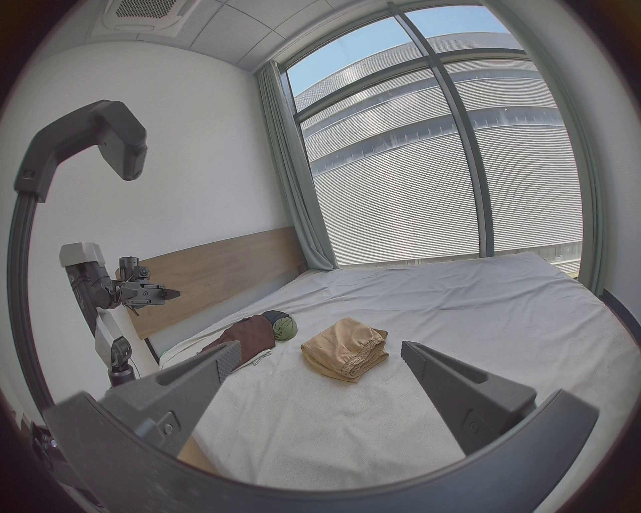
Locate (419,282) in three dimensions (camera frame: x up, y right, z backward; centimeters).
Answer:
(-14.5, 57.1, -90.7)

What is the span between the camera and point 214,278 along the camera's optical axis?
101.9cm

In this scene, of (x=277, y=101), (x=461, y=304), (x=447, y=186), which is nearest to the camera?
(x=461, y=304)

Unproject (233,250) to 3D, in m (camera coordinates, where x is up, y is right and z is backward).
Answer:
(0.043, -0.621, -1.164)

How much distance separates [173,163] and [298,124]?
1.28 m

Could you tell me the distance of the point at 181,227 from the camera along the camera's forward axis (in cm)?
89.2

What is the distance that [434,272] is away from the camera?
3.198 ft

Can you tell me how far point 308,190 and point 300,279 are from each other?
80.4 cm

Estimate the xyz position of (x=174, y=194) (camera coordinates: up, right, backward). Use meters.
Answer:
(0.397, -0.922, -0.858)

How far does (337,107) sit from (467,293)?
1.81m

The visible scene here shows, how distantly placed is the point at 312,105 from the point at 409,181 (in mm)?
1222

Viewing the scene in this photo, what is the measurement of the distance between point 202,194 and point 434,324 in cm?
149.3

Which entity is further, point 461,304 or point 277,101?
point 277,101

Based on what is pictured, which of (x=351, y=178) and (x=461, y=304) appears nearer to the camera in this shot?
(x=461, y=304)

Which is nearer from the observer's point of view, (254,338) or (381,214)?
(254,338)

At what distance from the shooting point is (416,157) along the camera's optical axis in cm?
113.6

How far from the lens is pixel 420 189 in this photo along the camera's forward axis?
118.7cm

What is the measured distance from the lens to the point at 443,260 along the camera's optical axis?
120.9 cm

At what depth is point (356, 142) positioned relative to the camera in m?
1.33

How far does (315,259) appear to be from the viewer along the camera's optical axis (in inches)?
63.98

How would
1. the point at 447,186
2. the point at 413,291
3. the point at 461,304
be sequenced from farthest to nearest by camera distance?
the point at 447,186 > the point at 413,291 > the point at 461,304

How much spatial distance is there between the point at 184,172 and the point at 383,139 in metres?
1.54

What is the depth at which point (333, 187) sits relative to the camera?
1.54 meters
